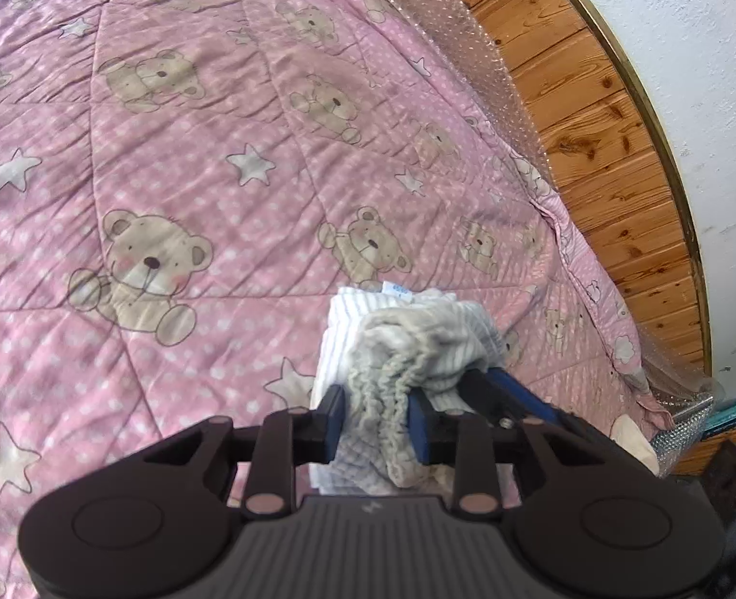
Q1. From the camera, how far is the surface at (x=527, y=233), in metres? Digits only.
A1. 0.403

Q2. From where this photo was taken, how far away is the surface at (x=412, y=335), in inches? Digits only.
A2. 5.7

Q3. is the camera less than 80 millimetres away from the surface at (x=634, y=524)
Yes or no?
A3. Yes

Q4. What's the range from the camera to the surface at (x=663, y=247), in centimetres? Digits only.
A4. 43.8

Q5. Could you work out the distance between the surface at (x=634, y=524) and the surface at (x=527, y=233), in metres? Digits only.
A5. 0.407

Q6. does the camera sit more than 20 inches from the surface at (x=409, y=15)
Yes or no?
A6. No

